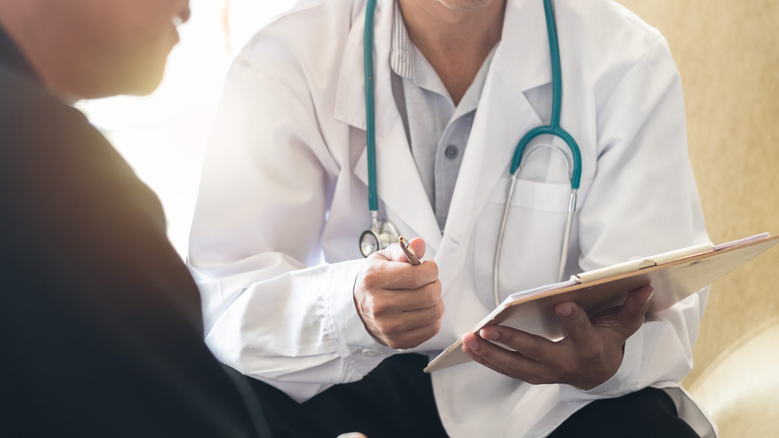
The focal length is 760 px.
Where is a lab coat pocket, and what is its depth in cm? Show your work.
Pixel: (520, 237)
Endpoints: (489, 305), (547, 182)
Apparent span = sqrt((547 - 489)^2 + (305 - 182)^2) = 136 px
Real span: about 14.7 cm
Depth = focal length * real span / apparent span = 760 * 14.7 / 136 = 82.1 cm
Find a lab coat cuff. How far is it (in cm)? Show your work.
Pixel: (351, 320)
Endpoints: (334, 263), (366, 373)
Apparent span = sqrt((366 - 334)^2 + (373 - 263)^2) = 115 px
Real span: about 10.6 cm
Depth = focal length * real span / apparent span = 760 * 10.6 / 115 = 70.1 cm
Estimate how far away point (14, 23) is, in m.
0.428
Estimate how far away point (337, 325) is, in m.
0.701
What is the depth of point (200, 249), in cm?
80.1
